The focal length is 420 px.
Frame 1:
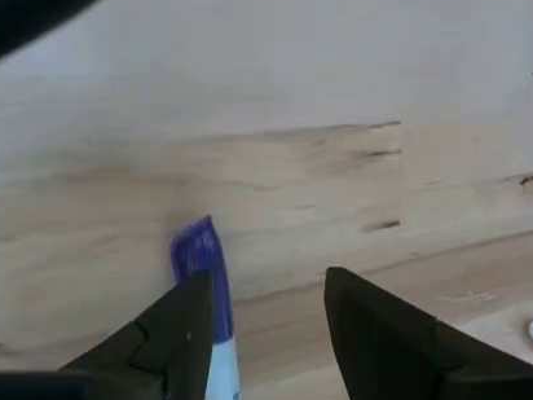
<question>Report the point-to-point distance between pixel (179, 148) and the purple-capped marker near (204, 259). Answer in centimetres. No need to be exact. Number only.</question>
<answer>3</answer>
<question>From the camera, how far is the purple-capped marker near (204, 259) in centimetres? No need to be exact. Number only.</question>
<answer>12</answer>
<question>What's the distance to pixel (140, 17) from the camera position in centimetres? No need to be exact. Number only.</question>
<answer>11</answer>
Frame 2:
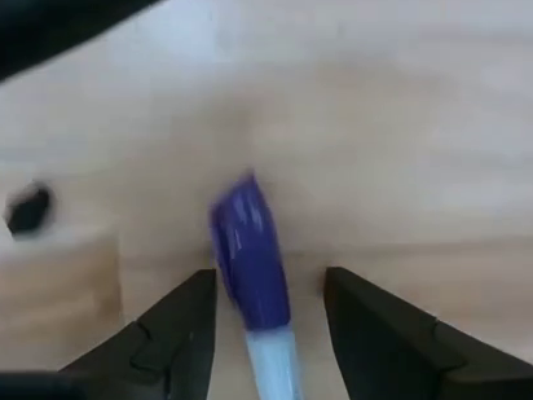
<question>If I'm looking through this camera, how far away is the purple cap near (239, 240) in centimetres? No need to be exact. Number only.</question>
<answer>9</answer>
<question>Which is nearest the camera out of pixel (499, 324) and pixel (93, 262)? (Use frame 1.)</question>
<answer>pixel (93, 262)</answer>
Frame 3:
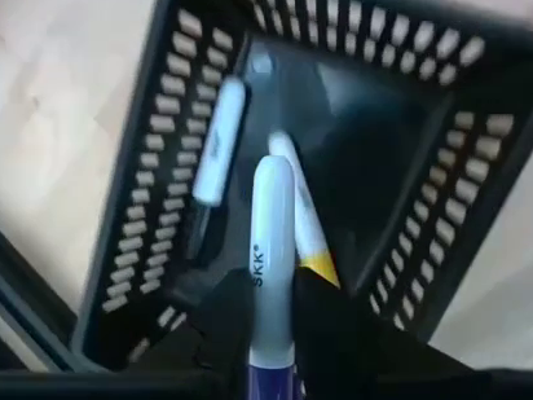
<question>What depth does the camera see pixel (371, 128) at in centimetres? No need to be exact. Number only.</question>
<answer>17</answer>
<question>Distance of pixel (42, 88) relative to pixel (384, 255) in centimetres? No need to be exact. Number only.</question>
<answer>18</answer>
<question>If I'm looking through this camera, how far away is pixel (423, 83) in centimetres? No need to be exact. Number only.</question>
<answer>16</answer>
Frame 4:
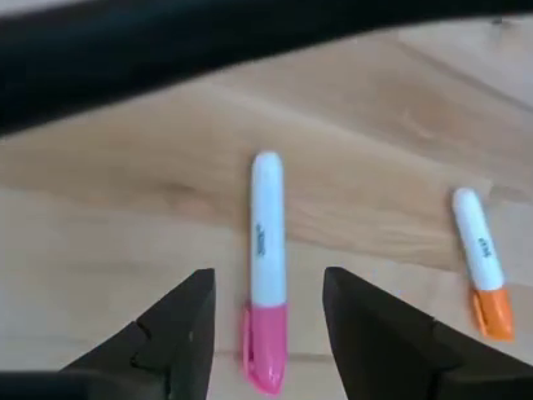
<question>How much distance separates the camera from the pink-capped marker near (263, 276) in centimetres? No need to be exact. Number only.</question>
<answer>14</answer>
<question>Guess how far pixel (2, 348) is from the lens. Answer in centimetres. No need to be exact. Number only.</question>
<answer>12</answer>
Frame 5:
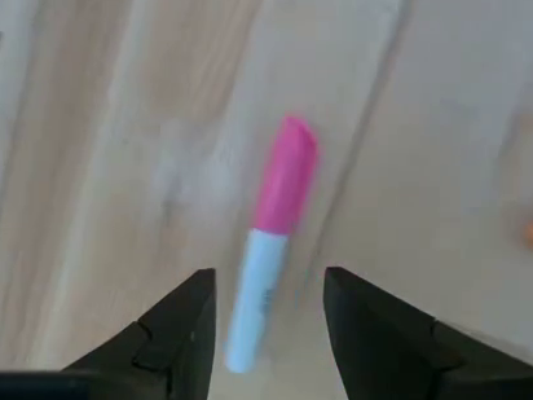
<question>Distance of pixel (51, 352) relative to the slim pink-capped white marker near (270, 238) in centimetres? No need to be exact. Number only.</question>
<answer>10</answer>
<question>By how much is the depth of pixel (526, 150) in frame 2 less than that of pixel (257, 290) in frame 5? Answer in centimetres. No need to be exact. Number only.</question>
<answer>5</answer>
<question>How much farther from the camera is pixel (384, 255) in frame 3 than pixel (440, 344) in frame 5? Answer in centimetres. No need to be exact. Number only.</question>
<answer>11</answer>
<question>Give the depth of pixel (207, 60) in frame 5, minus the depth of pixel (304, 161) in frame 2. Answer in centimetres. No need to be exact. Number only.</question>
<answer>5</answer>
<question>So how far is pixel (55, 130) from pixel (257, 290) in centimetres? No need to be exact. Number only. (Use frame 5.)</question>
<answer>10</answer>
